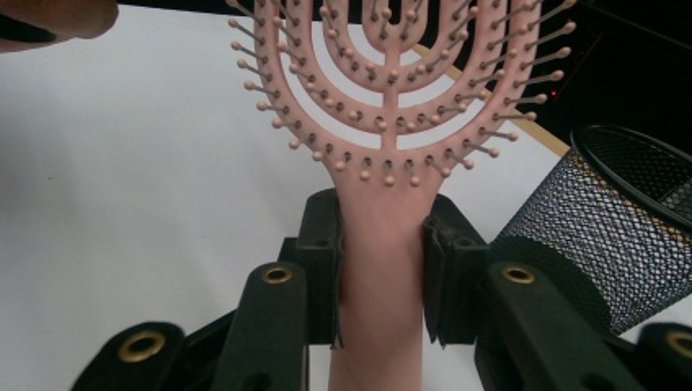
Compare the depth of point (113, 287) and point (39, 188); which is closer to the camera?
Point (113, 287).
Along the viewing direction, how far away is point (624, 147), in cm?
Approx. 18.9 centimeters.
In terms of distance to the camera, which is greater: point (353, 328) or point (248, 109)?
Point (248, 109).
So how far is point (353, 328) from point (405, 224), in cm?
Approx. 2.9 centimeters.
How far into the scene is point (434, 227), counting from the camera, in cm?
Approx. 8.5 centimeters.
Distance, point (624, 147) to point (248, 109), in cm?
Approx. 25.3 centimeters.
